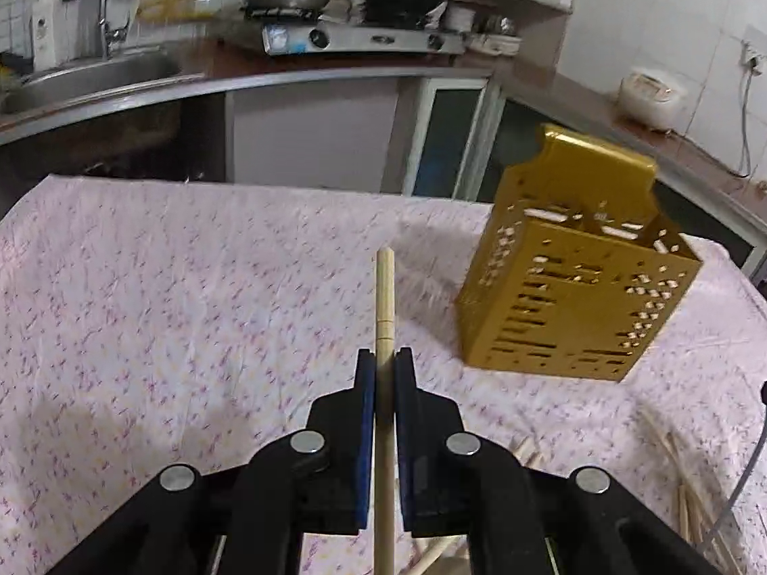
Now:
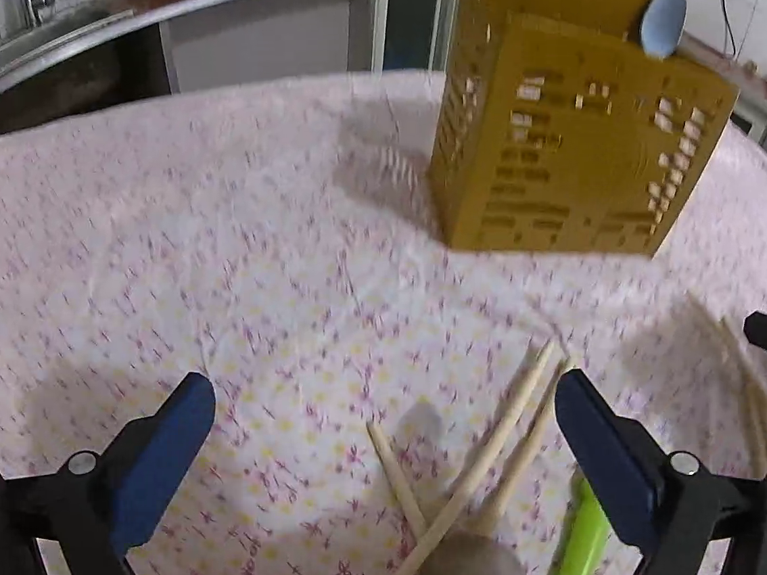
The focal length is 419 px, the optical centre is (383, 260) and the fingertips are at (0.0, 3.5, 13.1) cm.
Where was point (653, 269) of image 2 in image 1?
[618, 392]
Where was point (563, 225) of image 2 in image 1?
[550, 356]
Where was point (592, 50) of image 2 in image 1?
[587, 242]
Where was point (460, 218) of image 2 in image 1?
[476, 345]
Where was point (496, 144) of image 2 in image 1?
[508, 301]
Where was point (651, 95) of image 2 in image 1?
[628, 272]
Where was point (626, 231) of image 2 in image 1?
[600, 363]
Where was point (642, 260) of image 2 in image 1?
[610, 383]
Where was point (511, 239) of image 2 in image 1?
[511, 363]
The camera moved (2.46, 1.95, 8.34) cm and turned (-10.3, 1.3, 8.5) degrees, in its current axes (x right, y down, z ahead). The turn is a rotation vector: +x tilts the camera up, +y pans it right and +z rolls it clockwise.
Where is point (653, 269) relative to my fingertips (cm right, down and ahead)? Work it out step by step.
In image 1: (618, 392)
Lens distortion: too large to triangulate
Depth ≈ 23.1 cm
Right of the camera ≈ 17.6 cm
Down from the camera ≈ 0.6 cm
From the fingertips = (right, down, depth) − fingertips = (17.6, 0.6, 23.1) − (0.0, 3.5, 13.1) = (17.6, -2.9, 10.0) cm
Would closing now pinch that exact spot? no
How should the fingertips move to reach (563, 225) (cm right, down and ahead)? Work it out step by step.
In image 1: (550, 356)
Lens distortion: too large to triangulate
Depth ≈ 21.7 cm
Right of the camera ≈ 10.0 cm
Down from the camera ≈ -1.9 cm
From the fingertips = (right, down, depth) − fingertips = (10.0, -1.9, 21.7) − (0.0, 3.5, 13.1) = (10.0, -5.4, 8.6) cm
Would closing now pinch that exact spot? no
